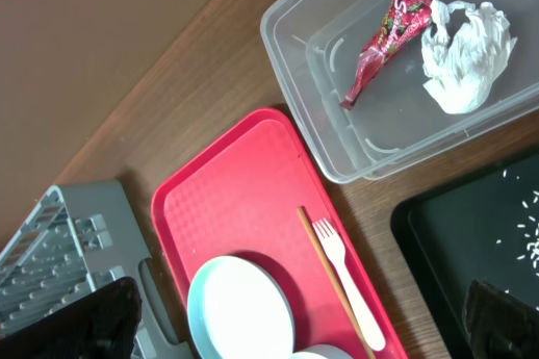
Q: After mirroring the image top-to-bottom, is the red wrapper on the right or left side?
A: right
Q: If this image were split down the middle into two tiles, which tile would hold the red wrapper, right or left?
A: right
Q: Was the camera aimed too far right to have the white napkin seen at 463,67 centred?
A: no
